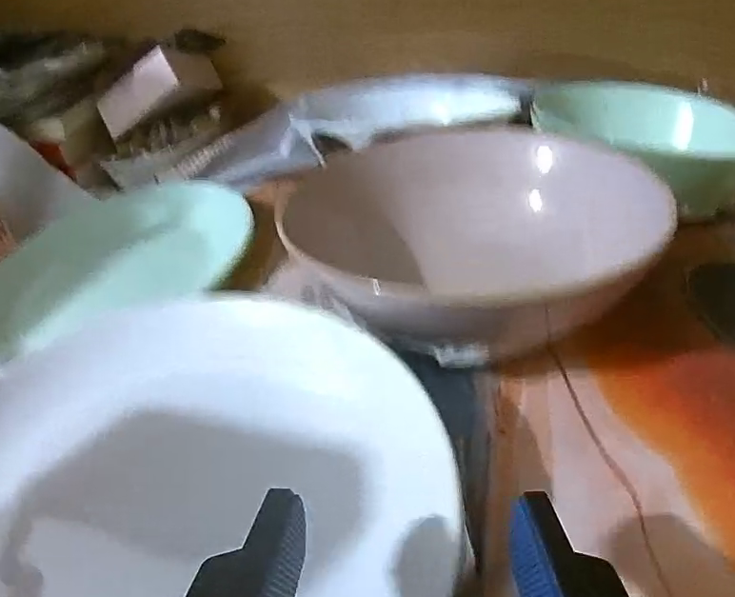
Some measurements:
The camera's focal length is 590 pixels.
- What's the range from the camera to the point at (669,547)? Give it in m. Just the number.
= 0.13
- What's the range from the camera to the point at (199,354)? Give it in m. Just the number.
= 0.22
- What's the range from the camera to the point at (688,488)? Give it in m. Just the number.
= 0.15
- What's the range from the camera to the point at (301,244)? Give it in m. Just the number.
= 0.22
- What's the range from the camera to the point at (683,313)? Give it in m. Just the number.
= 0.23
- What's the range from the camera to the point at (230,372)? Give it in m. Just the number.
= 0.21
